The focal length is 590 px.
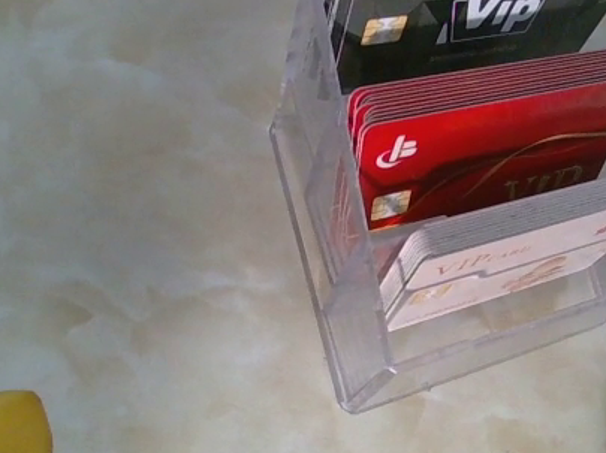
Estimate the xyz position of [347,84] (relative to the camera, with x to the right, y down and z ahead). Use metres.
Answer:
(0.012, -0.038, 0.156)

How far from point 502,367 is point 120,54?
0.162 metres

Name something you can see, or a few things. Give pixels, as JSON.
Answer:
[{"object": "clear plastic tray", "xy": [317, 235]}]

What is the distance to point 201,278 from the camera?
18.0 centimetres

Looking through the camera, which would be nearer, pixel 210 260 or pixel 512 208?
pixel 512 208

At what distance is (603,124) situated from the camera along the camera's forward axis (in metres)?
0.161

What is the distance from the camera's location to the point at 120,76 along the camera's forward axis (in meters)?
0.182

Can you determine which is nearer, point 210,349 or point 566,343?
point 210,349

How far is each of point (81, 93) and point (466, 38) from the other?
113 mm

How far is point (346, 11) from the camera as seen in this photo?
13.4cm

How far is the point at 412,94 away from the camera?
0.444ft

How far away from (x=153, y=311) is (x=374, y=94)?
0.301 feet

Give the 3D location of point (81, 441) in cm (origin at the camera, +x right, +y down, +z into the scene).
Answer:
(-6.1, 6.0, 16.7)

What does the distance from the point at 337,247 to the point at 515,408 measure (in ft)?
0.308

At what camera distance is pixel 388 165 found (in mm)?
142

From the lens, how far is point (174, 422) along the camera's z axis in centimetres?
17.4

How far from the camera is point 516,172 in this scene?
0.162 m

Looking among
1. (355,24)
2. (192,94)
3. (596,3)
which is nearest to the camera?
(355,24)
